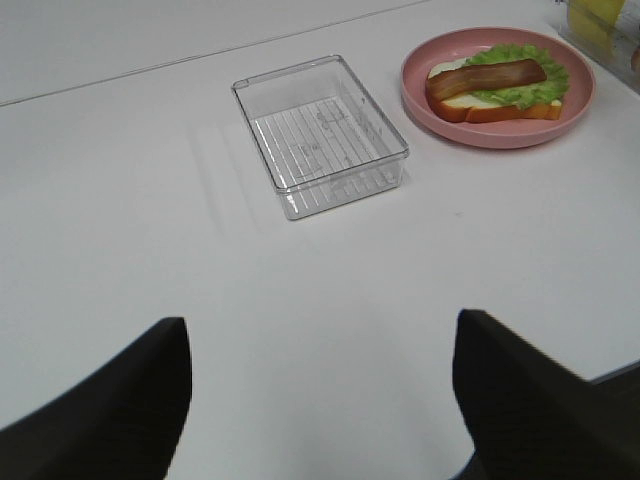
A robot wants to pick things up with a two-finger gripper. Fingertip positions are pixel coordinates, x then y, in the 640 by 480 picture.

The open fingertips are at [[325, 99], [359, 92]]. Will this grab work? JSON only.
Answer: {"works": false, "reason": "off_balance"}

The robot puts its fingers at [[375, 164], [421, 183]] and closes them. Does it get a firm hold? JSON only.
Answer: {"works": true}

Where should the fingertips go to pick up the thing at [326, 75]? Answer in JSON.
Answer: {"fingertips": [[237, 166], [279, 149]]}

